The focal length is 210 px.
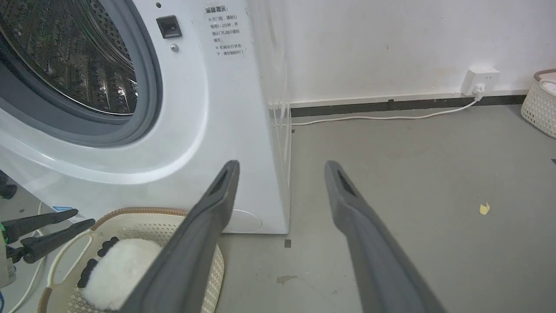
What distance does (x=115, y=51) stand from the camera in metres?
0.460

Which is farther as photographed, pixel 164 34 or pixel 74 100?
pixel 74 100

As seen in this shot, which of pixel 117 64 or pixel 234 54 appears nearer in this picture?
pixel 234 54

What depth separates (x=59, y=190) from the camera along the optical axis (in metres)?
0.464

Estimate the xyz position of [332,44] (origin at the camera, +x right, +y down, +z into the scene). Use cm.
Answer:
(18.6, -36.9, 70.8)

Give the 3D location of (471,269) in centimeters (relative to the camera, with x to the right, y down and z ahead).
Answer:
(41.3, 24.5, 42.9)

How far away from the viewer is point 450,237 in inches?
19.02

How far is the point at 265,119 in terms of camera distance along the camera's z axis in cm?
28.7

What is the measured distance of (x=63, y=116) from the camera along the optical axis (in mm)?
386

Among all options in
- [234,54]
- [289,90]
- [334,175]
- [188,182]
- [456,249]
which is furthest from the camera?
[289,90]

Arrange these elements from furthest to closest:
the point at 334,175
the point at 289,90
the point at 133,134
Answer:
the point at 289,90, the point at 133,134, the point at 334,175

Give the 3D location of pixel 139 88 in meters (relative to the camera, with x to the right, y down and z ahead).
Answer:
(-0.188, -0.090, 0.288)

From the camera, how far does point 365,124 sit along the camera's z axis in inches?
32.05

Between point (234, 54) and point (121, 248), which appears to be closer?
point (234, 54)

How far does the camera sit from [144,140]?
0.361 m

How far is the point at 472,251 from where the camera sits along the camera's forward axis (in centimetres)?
45.3

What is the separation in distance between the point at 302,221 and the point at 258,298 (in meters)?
0.207

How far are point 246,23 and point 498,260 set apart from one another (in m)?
0.664

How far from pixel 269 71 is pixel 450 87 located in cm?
80.7

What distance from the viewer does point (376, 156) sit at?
692 millimetres

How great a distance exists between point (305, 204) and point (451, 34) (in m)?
0.710

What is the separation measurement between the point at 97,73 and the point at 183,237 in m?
0.583

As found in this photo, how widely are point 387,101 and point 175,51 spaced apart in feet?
2.575
